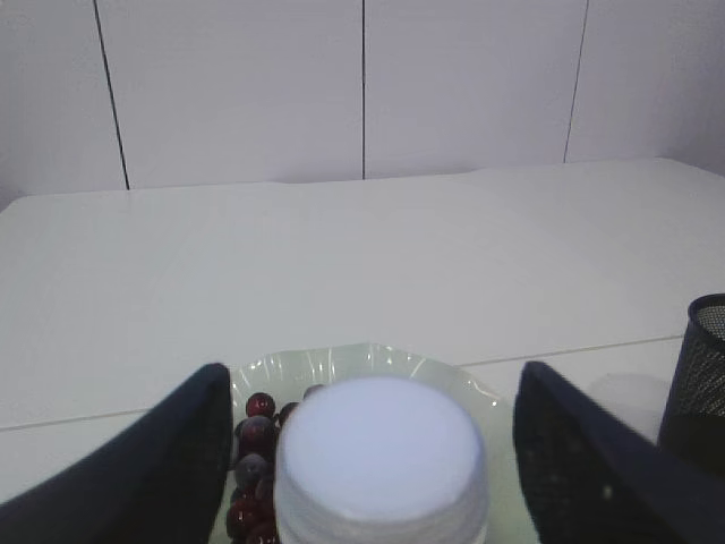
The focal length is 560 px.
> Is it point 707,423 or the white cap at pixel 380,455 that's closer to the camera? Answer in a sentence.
It's the white cap at pixel 380,455.
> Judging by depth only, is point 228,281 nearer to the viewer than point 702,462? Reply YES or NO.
NO
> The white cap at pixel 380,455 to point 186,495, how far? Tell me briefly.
33 millimeters
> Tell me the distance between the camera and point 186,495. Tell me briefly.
Around 93 millimeters.
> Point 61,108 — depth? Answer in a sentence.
The depth is 862 millimeters.
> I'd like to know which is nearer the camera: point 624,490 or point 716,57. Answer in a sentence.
Point 624,490 is closer.
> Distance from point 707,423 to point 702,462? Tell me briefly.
roughly 29 millimeters
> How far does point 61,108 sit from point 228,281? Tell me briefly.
Somewhere around 465 millimeters.
